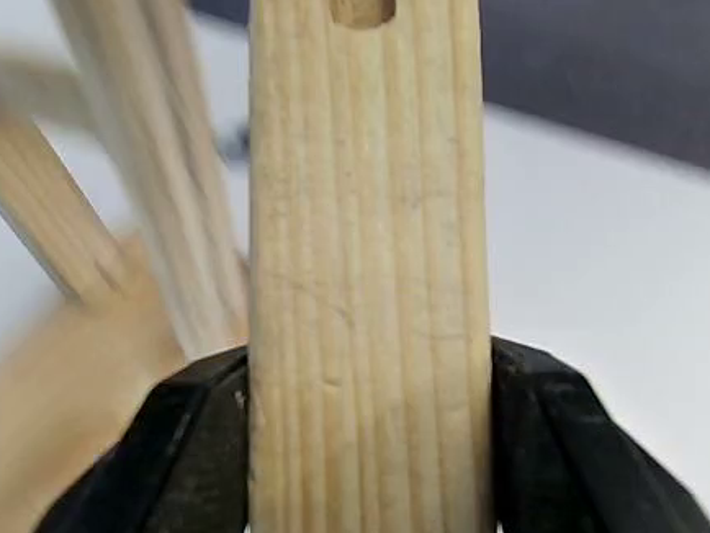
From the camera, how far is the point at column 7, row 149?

It's roughly 214 mm from the lens.

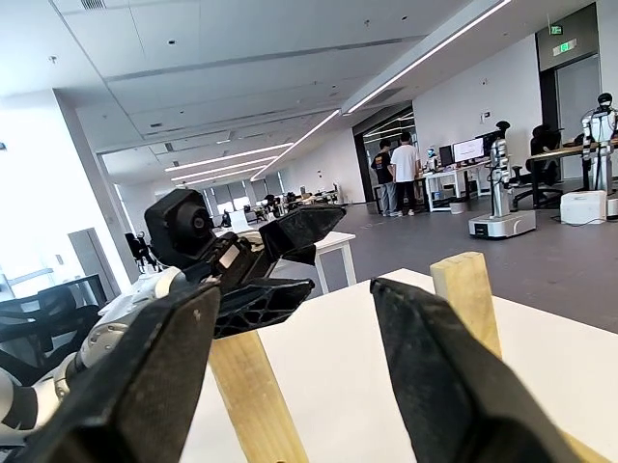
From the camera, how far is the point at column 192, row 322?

It's roughly 78 mm from the lens.

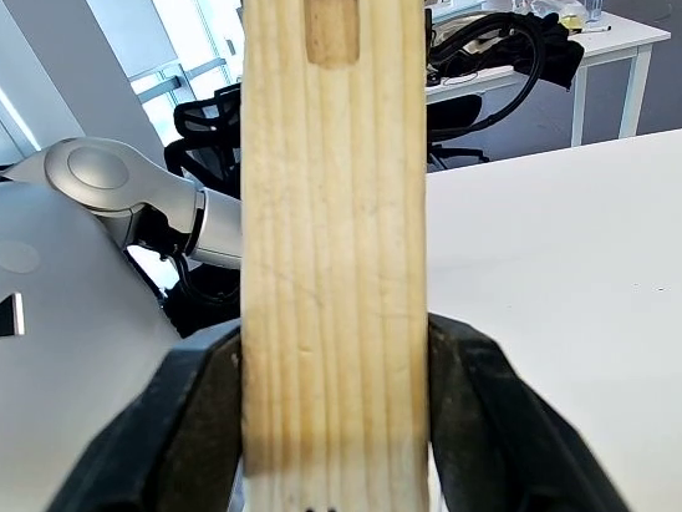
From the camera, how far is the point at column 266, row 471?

It's roughly 78 mm from the lens.

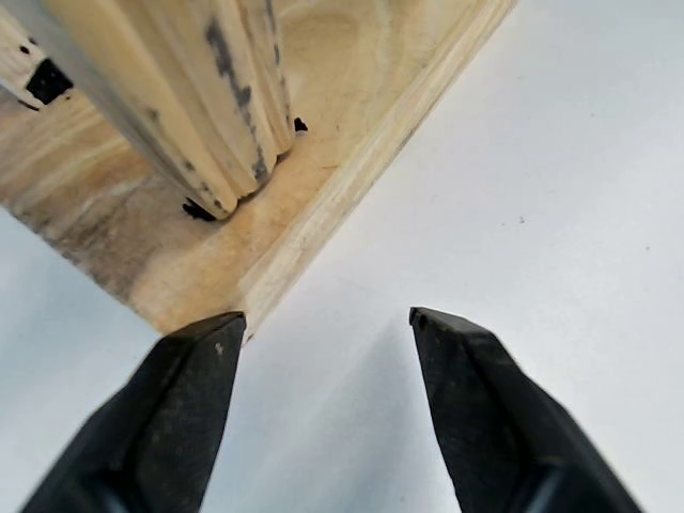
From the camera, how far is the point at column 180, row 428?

It's roughly 64 mm from the lens.

